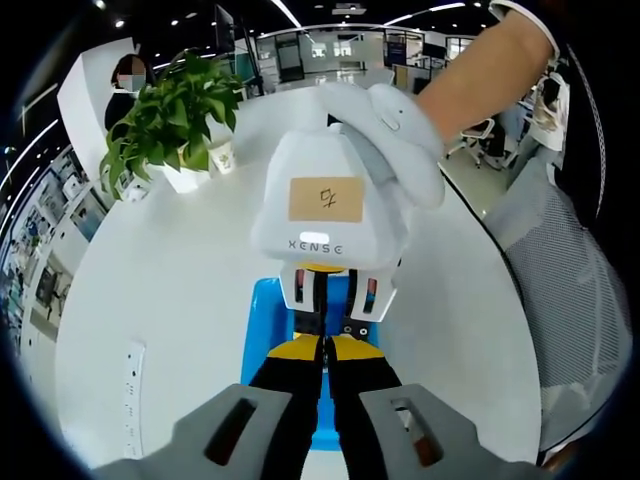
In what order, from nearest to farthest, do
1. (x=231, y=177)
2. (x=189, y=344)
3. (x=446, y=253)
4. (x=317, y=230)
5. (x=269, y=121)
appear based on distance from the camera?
(x=317, y=230)
(x=189, y=344)
(x=446, y=253)
(x=231, y=177)
(x=269, y=121)

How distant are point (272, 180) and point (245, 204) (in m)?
0.339

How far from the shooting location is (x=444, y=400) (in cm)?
14.9

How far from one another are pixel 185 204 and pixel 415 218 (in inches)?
19.49

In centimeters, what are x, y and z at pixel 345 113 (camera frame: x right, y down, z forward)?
(0.8, -4.5, 6.4)

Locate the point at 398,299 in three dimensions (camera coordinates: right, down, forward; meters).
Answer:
(0.091, 0.071, 0.238)

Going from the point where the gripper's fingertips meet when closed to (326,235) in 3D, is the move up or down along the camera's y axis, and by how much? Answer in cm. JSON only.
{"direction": "up", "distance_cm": 6.0}

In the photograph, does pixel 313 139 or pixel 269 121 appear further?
pixel 269 121

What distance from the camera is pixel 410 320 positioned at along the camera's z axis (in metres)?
0.218

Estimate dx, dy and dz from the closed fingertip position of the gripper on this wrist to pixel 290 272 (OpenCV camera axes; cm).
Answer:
(-2.8, -3.5, 3.8)

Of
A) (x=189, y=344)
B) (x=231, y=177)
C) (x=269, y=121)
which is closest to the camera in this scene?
(x=189, y=344)

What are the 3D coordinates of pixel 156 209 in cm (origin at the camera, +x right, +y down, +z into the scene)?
(-45.6, -8.5, 43.7)

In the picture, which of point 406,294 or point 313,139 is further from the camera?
point 406,294

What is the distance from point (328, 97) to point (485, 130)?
219.6cm

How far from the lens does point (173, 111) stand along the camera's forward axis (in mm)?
252

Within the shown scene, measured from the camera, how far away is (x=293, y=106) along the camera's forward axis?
853 mm

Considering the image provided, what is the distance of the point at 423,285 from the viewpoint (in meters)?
0.244

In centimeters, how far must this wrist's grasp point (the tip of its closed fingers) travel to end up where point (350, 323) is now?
3.6

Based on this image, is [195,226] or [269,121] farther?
[269,121]

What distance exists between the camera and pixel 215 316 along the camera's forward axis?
243 millimetres

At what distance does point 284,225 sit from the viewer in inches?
2.87

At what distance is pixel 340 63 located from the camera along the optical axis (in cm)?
386.0

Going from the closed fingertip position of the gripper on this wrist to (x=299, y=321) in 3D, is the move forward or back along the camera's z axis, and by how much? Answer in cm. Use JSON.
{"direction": "forward", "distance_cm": 4.2}

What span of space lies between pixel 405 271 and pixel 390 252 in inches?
8.23

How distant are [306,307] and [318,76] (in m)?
5.846

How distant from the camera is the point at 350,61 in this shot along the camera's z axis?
12.393 ft

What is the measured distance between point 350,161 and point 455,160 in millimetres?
2276
